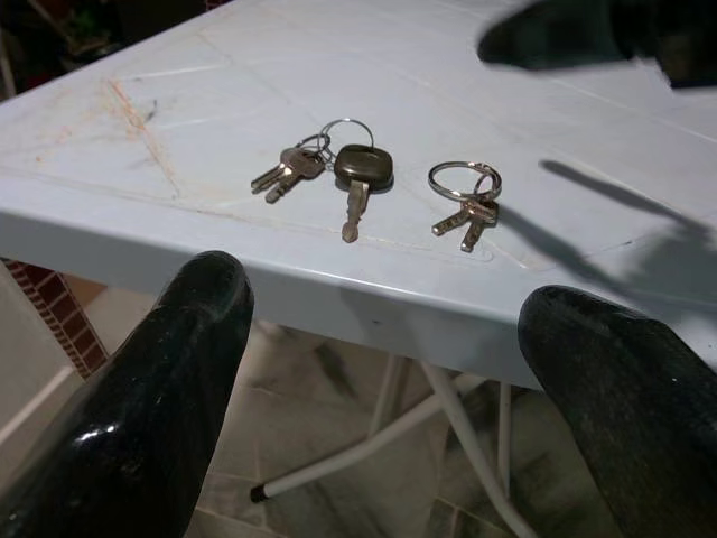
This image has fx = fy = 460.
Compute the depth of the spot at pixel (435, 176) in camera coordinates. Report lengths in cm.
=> approx. 26.7 cm
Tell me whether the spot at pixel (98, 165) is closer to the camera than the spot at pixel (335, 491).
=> yes
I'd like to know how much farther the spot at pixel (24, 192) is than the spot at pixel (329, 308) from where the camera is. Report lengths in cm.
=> approx. 3.8 cm
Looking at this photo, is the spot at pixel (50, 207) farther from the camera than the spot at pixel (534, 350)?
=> yes
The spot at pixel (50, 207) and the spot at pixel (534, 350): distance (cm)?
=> approx. 24.8 cm
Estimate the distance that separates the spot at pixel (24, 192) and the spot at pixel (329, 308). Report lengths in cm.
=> approx. 18.4 cm
